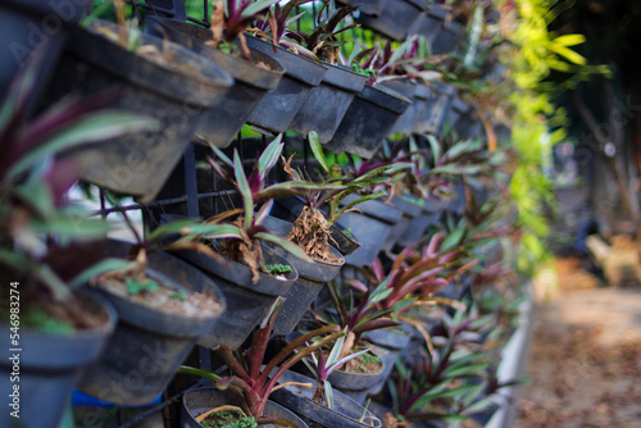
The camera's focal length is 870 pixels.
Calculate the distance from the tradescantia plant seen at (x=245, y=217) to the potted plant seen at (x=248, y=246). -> The real-world distance between the tradescantia plant seen at (x=245, y=217) and the potted plant seen at (x=248, y=246) is approximately 37 mm.
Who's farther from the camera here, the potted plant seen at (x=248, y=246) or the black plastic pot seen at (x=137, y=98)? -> From the camera's viewpoint, the farther of the potted plant seen at (x=248, y=246) and the black plastic pot seen at (x=137, y=98) is the potted plant.
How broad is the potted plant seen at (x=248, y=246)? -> The true width of the potted plant seen at (x=248, y=246) is 164 mm.
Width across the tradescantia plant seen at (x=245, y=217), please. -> Width-wise, the tradescantia plant seen at (x=245, y=217) comes in at 185 mm.
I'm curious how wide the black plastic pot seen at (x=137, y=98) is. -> Edge to edge, the black plastic pot seen at (x=137, y=98) spans 168 mm.
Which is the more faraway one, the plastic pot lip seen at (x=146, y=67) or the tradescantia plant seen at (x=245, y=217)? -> Of the two, the plastic pot lip seen at (x=146, y=67) and the tradescantia plant seen at (x=245, y=217), the farther is the tradescantia plant.
